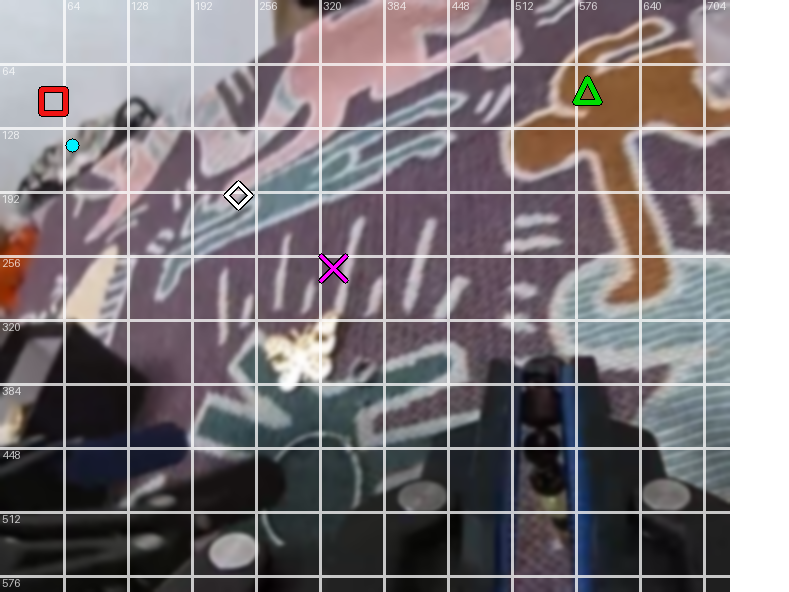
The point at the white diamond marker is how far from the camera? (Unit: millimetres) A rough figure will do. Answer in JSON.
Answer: {"value_mm": 418}
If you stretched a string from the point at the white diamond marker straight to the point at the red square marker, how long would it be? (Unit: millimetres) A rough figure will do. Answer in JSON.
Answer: {"value_mm": 1897}
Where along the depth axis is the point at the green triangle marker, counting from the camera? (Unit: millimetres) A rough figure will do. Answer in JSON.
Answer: {"value_mm": 286}
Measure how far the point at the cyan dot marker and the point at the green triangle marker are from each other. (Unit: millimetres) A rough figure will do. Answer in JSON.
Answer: {"value_mm": 1920}
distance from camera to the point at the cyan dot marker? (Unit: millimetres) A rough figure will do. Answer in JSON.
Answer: {"value_mm": 1820}
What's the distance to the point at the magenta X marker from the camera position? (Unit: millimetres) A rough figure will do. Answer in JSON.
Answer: {"value_mm": 309}
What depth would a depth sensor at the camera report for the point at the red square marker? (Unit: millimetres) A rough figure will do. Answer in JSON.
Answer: {"value_mm": 1895}
